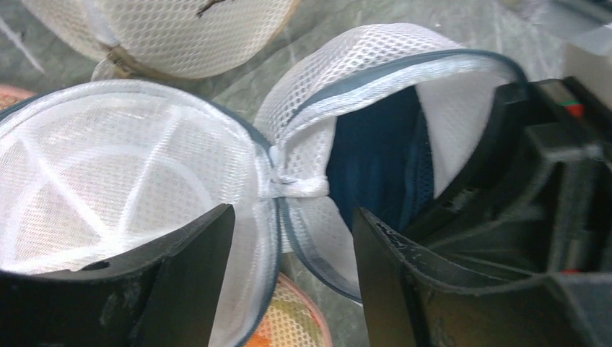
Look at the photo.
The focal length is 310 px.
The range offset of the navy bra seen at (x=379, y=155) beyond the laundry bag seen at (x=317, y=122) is 8.4 cm.
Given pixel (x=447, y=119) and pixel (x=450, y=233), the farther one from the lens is pixel (x=447, y=119).
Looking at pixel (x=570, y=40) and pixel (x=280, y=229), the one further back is pixel (x=280, y=229).
